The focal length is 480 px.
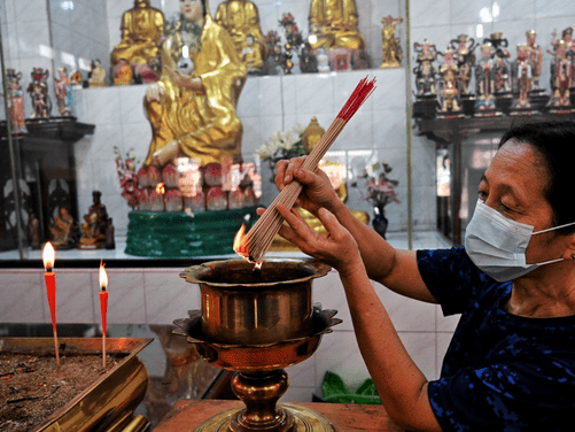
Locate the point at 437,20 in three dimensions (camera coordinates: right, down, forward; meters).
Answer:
(0.87, -1.13, 2.78)

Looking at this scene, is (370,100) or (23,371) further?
(370,100)

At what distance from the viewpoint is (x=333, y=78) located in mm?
3094

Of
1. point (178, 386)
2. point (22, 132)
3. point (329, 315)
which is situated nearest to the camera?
point (329, 315)

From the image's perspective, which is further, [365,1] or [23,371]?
[365,1]

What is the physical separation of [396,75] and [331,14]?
0.62 meters

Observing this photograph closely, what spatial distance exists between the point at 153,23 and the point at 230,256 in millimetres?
1727

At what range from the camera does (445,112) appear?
2.78 metres

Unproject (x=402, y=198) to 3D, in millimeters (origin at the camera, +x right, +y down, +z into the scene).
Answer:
(704, -109, 2951)

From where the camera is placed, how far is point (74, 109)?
3.44 metres

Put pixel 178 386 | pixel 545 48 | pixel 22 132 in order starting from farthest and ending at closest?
1. pixel 22 132
2. pixel 545 48
3. pixel 178 386

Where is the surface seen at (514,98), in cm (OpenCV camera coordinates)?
(129, -66, 271)

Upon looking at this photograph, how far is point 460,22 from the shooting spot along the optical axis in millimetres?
2758

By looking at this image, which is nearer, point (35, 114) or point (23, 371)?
point (23, 371)

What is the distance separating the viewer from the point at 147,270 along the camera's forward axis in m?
2.85

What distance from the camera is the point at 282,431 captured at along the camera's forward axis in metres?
0.87

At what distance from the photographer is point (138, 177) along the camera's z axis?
129 inches

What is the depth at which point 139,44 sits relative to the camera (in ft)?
11.3

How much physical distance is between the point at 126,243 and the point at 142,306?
58cm

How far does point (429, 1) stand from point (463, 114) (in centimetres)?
68

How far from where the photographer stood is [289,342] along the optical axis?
791mm

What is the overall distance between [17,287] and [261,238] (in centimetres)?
272

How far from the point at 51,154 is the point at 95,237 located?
0.69m
